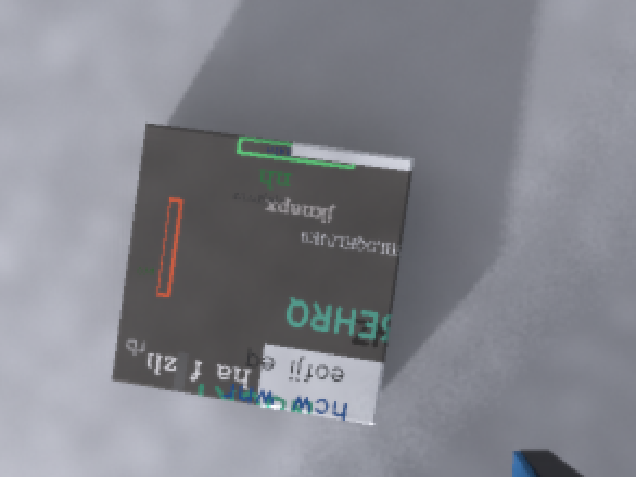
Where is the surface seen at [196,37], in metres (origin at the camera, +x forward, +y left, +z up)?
(0.276, 0.033, 0.054)

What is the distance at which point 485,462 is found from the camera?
28.1cm

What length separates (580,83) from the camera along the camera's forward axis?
0.898 feet

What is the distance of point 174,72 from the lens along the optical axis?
276 millimetres

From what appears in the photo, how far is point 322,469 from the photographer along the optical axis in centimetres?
28.2

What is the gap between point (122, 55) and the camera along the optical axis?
0.276 meters

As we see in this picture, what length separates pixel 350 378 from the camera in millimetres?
253

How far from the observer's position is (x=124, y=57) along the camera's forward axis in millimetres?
276

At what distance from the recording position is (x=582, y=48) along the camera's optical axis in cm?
27.3
